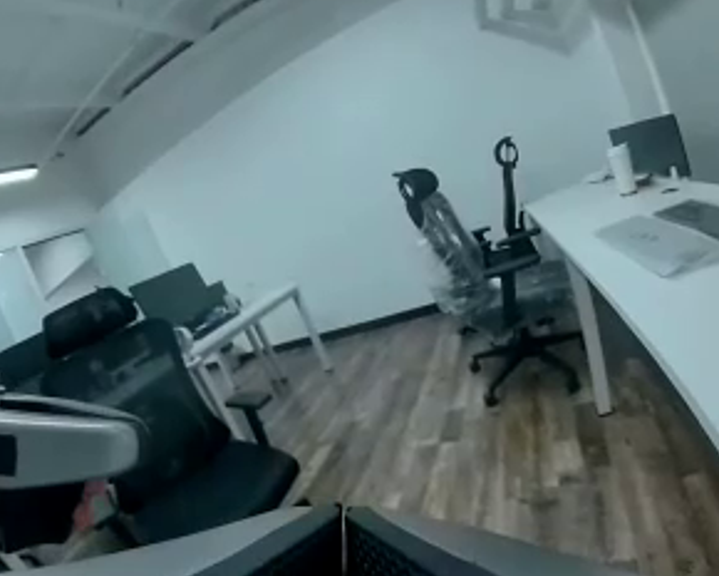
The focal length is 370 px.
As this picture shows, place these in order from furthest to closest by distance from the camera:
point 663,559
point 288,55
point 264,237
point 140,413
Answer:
point 264,237
point 288,55
point 140,413
point 663,559

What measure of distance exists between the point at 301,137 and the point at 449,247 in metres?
2.035

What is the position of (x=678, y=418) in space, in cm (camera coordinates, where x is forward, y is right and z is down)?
(107.9, 116.1, 44.4)

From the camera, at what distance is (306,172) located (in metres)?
3.166

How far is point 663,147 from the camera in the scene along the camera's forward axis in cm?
119.1

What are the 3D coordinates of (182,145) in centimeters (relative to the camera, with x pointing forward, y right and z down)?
(347.9, -176.6, -146.4)

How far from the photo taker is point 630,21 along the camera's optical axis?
152.0cm

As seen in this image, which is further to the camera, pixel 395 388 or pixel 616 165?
pixel 395 388

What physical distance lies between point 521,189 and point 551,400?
1715mm

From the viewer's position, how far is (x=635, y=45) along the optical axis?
1556 mm

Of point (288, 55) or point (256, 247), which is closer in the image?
point (288, 55)

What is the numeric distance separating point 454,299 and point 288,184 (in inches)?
83.32

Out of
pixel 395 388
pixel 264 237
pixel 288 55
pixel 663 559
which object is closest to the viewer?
pixel 663 559

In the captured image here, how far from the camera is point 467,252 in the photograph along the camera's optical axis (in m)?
1.704

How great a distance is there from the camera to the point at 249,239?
352.7 centimetres

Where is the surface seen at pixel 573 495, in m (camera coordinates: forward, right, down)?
(1.006, 0.695, 0.648)

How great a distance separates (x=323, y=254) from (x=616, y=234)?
105.24 inches

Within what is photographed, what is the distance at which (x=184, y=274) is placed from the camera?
7.789 feet

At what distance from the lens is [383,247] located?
3.154m

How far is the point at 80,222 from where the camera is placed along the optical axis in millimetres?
3826

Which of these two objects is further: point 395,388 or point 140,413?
point 395,388

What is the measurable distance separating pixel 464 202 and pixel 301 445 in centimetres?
210.1

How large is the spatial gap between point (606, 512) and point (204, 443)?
4.486 ft
